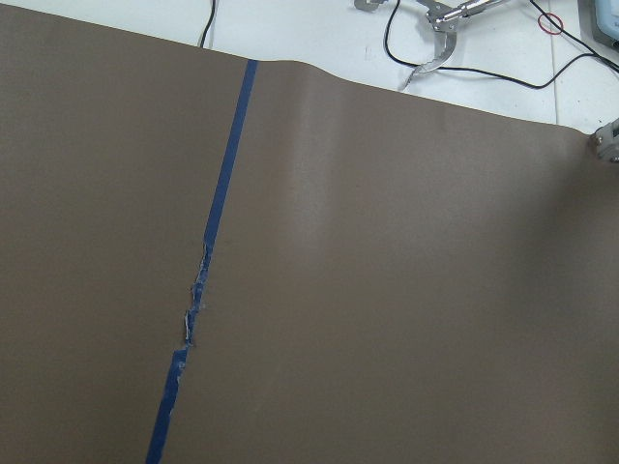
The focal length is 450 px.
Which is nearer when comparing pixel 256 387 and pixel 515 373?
pixel 256 387

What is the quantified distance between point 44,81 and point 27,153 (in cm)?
7.4

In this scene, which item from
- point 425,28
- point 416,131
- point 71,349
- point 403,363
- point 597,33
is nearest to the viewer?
point 71,349

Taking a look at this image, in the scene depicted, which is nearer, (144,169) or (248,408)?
(248,408)

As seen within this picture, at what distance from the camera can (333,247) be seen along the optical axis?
39.3cm

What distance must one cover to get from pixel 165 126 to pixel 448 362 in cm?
32.2

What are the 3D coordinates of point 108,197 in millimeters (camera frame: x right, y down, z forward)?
(-170, -31, 379)

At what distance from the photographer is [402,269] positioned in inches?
15.59

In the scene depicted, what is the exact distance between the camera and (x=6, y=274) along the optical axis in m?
0.35

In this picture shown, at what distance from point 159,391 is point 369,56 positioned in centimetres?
48.8

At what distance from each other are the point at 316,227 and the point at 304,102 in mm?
130

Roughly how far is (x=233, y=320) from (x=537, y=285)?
0.27 metres

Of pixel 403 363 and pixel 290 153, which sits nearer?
pixel 403 363

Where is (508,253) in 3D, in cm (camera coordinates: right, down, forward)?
(18.3, 1.8, 41.6)

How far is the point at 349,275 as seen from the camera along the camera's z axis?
1.270 feet

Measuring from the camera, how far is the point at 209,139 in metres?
0.41

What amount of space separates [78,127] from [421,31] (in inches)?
18.61

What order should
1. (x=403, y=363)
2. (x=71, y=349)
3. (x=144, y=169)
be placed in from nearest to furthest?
1. (x=71, y=349)
2. (x=403, y=363)
3. (x=144, y=169)

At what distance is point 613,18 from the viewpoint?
0.66 m

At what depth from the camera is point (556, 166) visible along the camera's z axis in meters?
0.46

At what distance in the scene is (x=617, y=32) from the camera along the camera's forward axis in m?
0.65

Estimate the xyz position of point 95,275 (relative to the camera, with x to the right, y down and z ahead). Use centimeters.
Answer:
(-17.0, 3.3, 35.6)

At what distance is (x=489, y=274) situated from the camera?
0.41 meters
